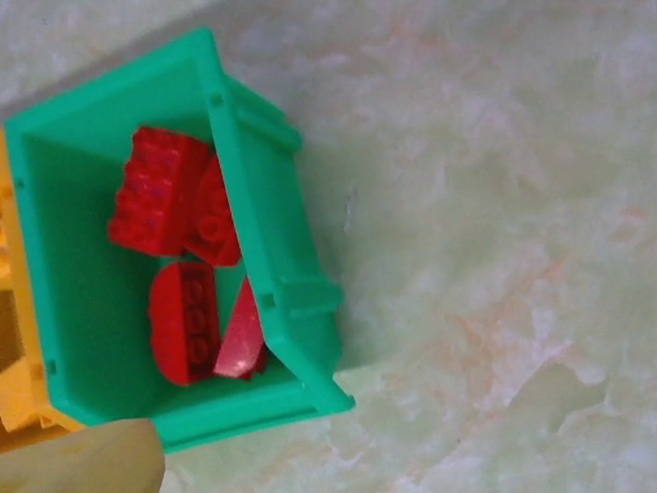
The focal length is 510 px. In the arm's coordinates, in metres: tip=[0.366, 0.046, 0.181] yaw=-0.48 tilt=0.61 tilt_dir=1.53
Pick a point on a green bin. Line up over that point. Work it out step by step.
Green bin: pixel (275, 276)
Where the gripper would land: (504, 345)
Error right in the image ~ -0.082 m
Error up in the image ~ 0.034 m
Image right, in the arm's axes = (cos(yaw), sin(yaw)) = (cos(-0.48), sin(-0.48)) = (0.887, -0.462)
Image up, in the arm's axes = (-sin(yaw), cos(yaw)) = (0.462, 0.887)
Move = error right * image right + error up * image up = -0.082 * (0.887, -0.462) + 0.034 * (0.462, 0.887) = (-0.057, 0.068) m
New position = tip + move = (0.366, 0.046) + (-0.057, 0.068) = (0.309, 0.114) m
Distance to move = sqrt((-0.057)**2 + 0.068**2) = 0.089 m
Already lined up (within 0.02 m)? 0.089 >= 0.02, so no
